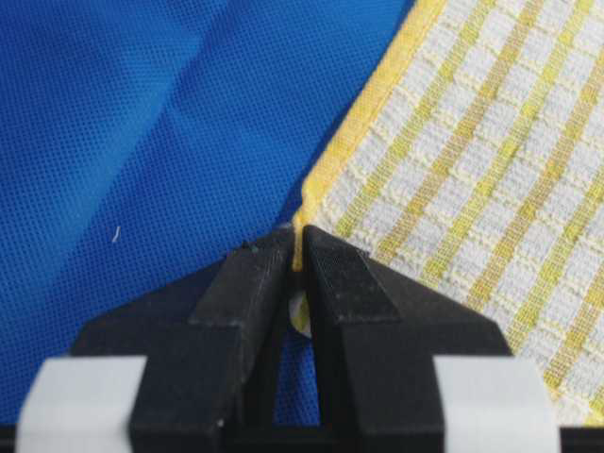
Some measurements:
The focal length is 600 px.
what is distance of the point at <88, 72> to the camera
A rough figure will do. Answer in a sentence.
It's 16 cm away.
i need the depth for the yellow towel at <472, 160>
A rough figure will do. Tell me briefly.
Roughly 17 cm from the viewpoint.
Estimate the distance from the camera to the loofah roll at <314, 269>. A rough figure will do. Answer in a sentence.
I don't see any loofah roll in this image.
